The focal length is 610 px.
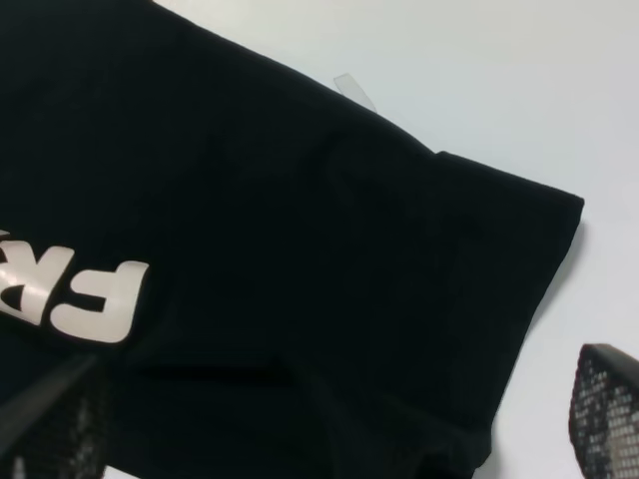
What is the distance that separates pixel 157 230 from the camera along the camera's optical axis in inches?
12.45

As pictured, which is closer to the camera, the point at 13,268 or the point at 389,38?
the point at 13,268

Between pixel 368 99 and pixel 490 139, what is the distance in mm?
75

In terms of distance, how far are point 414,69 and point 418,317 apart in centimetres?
15.1

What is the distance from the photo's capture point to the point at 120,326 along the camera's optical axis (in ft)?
0.970

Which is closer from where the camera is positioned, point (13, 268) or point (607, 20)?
point (13, 268)

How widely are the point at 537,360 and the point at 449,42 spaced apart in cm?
19.4

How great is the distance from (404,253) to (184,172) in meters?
0.126

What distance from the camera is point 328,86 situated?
35.7 cm

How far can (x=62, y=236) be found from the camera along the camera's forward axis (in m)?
0.310

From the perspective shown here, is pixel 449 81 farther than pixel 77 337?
Yes

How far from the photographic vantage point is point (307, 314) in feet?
1.006

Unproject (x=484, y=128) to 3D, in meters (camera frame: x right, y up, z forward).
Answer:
(0.096, 0.066, 0.361)

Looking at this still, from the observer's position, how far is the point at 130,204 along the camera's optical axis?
0.318 meters

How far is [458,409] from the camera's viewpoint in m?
0.307

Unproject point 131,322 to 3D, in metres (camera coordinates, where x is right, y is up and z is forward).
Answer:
(-0.092, -0.040, 0.297)

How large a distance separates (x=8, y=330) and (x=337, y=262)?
16.2 cm

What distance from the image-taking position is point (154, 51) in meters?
0.342

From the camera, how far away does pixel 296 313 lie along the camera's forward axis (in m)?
0.307

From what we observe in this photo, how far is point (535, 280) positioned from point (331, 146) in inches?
5.26

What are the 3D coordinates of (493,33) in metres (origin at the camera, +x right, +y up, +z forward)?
(0.105, 0.127, 0.376)
